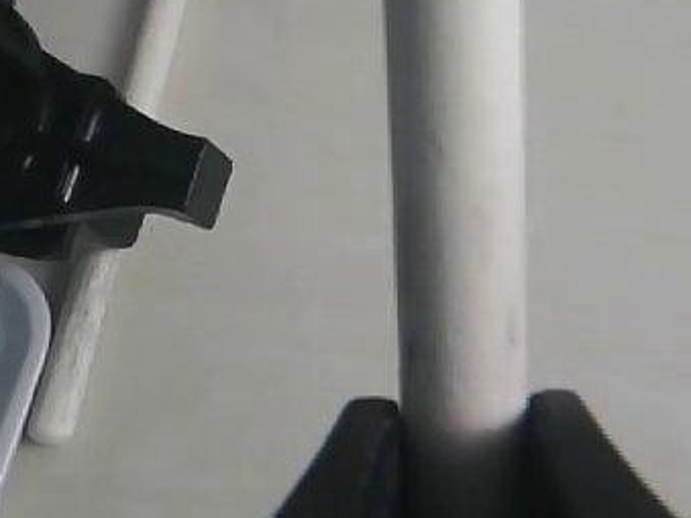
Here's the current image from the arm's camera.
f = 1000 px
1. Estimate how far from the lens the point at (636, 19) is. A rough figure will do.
Roughly 40 centimeters.
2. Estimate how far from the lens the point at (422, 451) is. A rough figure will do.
Roughly 10 centimeters.
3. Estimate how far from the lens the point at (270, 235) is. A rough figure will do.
Roughly 37 centimeters.
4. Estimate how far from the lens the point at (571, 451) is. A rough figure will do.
Roughly 10 centimeters.
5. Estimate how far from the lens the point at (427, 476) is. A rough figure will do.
Roughly 10 centimeters.
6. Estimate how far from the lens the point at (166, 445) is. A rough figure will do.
Roughly 35 centimeters.
